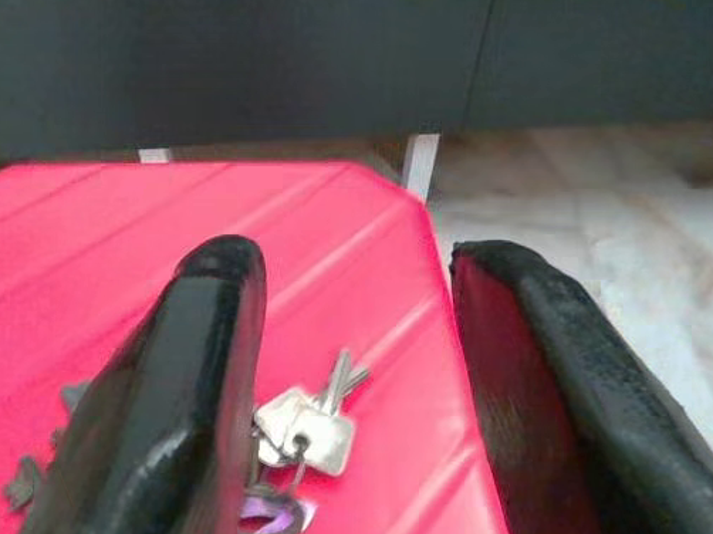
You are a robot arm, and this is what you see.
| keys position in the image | (298, 435) |
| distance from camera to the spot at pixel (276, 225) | 11 in |
